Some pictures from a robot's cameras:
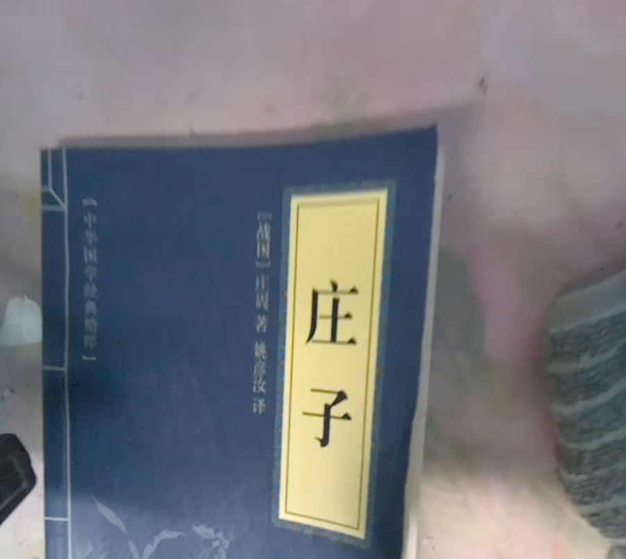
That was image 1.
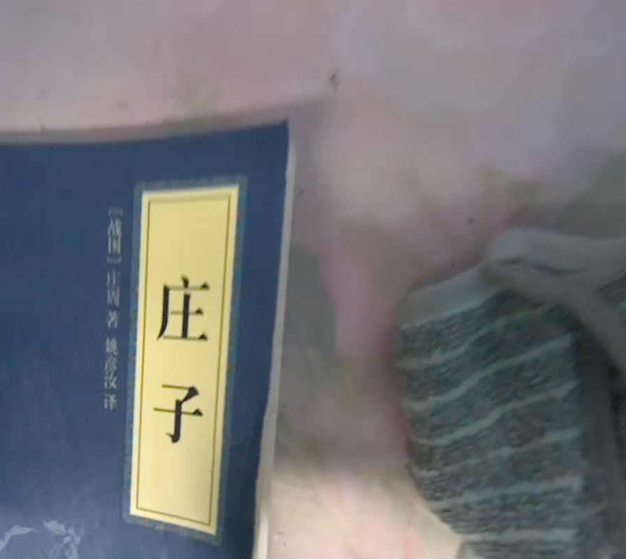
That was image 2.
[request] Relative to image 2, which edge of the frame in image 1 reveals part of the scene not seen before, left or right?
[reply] left
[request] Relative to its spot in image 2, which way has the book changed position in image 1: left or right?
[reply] right
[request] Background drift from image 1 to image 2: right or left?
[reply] left
